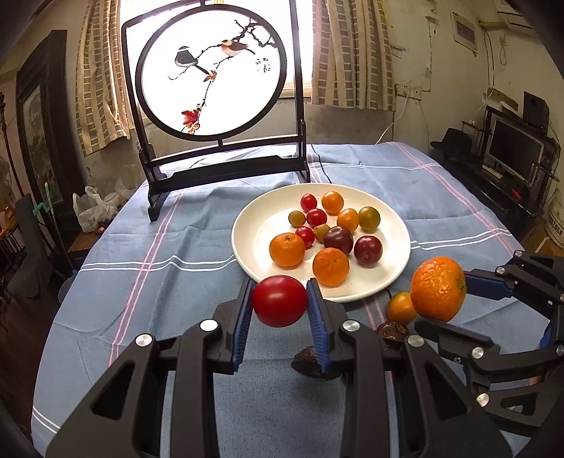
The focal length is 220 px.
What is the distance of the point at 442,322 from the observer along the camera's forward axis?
90 mm

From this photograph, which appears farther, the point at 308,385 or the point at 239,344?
the point at 308,385

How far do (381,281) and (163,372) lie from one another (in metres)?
0.233

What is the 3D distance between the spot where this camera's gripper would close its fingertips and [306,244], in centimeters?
16.7

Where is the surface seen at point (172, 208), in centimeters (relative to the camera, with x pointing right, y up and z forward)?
(-22.9, 5.0, 42.7)

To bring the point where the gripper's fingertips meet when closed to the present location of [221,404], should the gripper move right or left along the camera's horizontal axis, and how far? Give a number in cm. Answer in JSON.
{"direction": "left", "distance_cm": 5.5}

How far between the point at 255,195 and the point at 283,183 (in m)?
0.072

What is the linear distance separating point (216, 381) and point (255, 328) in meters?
0.074

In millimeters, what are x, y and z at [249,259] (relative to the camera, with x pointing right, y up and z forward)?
(-37, -36, 274)

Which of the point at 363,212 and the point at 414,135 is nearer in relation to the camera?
the point at 363,212

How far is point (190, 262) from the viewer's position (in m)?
0.304

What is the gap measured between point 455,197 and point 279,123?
90.7 centimetres

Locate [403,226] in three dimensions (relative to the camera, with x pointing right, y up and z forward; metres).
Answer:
(0.185, 0.007, 0.284)

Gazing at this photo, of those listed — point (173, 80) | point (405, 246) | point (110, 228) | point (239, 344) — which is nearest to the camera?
point (239, 344)

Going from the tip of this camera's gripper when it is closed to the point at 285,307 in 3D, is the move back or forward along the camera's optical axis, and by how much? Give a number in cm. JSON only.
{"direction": "back", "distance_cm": 2.8}

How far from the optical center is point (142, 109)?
12.39 inches

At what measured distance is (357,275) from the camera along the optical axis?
0.259m

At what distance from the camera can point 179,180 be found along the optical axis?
0.444 m

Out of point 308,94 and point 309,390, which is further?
point 308,94

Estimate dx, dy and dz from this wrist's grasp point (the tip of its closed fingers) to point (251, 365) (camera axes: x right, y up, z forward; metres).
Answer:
(-0.027, -0.099, 0.055)

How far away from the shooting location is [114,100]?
69.3cm

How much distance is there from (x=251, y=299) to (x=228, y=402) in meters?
0.140

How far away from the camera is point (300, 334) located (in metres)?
0.212

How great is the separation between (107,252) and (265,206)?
31.8cm

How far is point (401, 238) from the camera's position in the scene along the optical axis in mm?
276

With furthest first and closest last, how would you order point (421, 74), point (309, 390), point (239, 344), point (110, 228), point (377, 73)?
1. point (421, 74)
2. point (377, 73)
3. point (110, 228)
4. point (309, 390)
5. point (239, 344)

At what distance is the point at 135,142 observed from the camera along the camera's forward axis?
3.233ft
